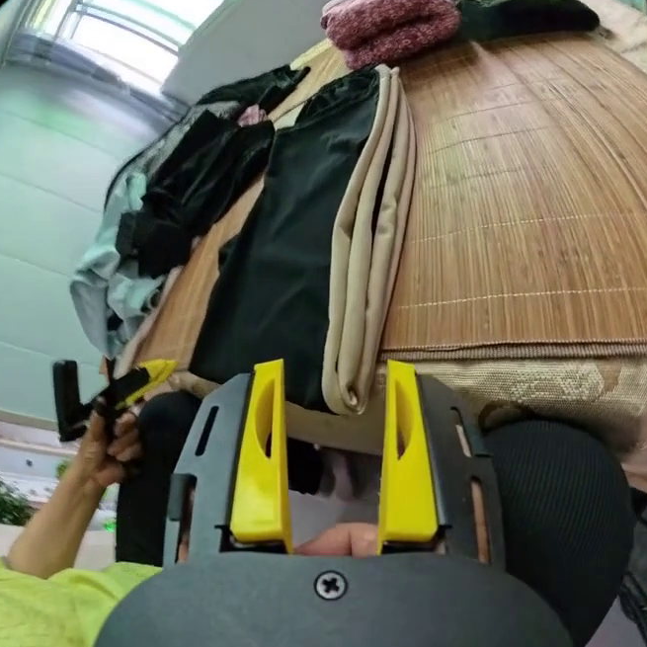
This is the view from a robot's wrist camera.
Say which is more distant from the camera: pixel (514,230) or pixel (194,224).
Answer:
Pixel (194,224)
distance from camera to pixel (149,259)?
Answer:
65.7 cm
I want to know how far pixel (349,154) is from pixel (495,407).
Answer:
33.9 cm
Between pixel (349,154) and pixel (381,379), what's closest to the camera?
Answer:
Pixel (381,379)
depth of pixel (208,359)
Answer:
36.0 cm
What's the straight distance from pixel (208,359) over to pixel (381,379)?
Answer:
25.5 cm
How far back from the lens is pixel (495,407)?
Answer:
15.1 cm
